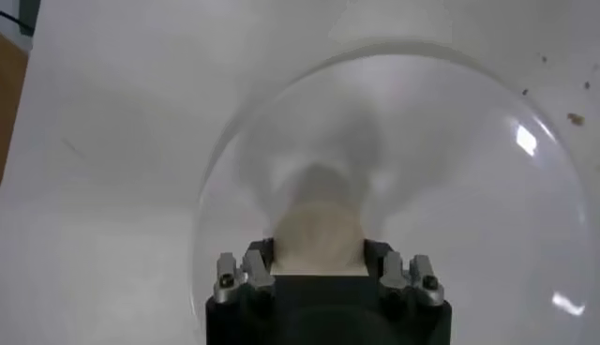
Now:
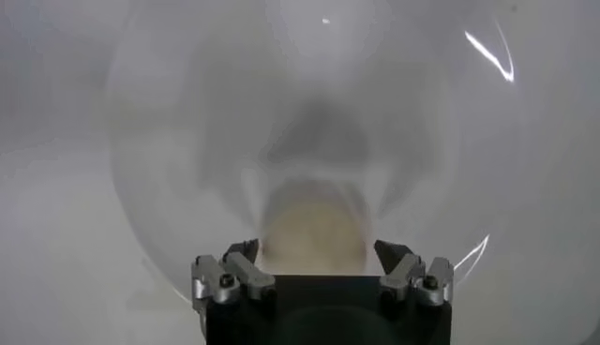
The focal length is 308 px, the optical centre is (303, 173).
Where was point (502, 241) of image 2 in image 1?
out of view
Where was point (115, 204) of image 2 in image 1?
[182, 275]
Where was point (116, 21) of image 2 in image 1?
[220, 113]
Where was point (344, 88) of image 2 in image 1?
[414, 213]
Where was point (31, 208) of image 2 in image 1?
[111, 264]
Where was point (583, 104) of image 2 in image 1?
out of view
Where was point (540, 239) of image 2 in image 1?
out of view
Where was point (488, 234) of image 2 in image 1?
out of view
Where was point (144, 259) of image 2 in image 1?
[196, 328]
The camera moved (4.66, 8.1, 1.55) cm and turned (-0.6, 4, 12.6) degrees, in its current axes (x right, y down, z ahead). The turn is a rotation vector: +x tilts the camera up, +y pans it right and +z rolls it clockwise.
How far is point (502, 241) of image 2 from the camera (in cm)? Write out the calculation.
Match in image 1: out of view, so can't triangulate
Depth: about 28.2 cm
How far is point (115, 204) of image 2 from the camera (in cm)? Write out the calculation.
Match in image 1: (182, 275)
Lens distortion: small
Without the rotation = (182, 275) rotated by (0.6, -4, -12.6) degrees = (183, 301)
Parallax in y = 301 - 204 = 97 px
Pixels from centre = 301 - 173 = 128 px
Depth = (focal length * move down - pixels from centre * move ahead) / parallax = (308 * 8.1 - 128 * 1.55) / 97 = (2494.8 - 198.4) / 97 = 2296.4 / 97 = 23.7 cm
